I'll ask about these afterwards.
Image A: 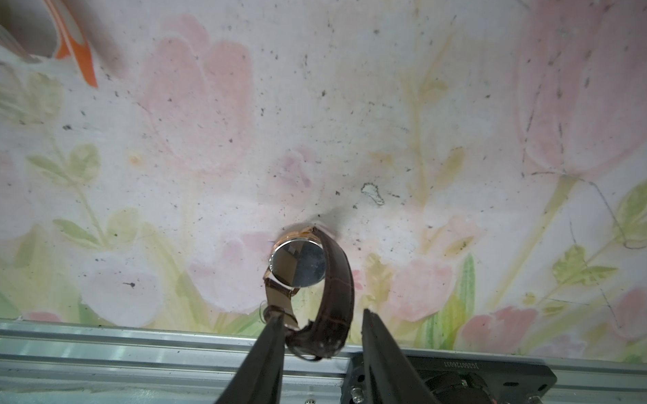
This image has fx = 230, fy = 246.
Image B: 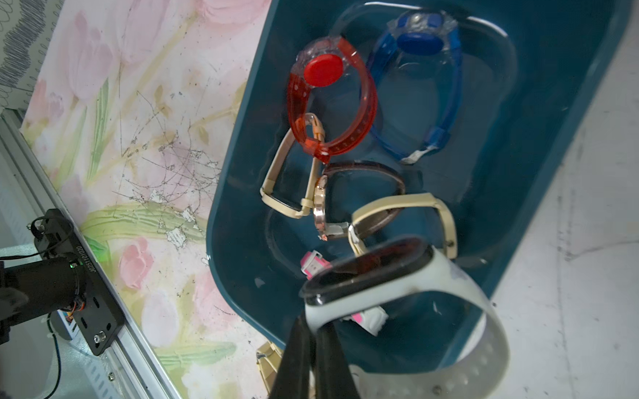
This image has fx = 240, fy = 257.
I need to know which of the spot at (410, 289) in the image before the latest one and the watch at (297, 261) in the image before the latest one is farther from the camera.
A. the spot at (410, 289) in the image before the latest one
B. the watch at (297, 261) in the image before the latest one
A

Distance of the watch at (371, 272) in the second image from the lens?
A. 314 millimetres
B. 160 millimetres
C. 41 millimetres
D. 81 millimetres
D

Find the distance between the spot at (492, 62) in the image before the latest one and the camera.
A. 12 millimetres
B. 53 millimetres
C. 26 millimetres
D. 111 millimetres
D

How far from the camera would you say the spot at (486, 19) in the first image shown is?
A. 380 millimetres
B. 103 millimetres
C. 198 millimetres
B

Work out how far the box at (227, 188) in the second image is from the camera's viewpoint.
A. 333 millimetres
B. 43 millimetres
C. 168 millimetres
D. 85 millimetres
C

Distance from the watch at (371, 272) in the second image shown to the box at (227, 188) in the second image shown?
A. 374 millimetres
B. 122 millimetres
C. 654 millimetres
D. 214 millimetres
B

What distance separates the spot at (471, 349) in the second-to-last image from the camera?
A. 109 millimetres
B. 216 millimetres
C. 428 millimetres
B

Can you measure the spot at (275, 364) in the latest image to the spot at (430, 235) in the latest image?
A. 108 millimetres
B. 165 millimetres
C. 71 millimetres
B

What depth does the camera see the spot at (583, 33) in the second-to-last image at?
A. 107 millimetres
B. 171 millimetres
A

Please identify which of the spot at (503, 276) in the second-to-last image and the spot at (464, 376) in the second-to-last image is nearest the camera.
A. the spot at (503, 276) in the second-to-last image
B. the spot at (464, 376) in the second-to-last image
A

